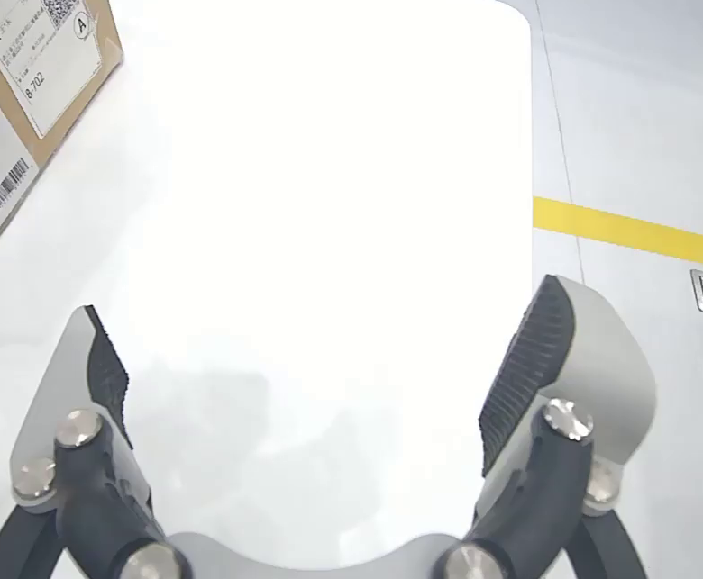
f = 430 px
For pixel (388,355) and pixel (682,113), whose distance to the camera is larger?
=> pixel (682,113)
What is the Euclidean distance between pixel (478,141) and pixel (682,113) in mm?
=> 1494
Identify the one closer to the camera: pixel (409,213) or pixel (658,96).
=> pixel (409,213)
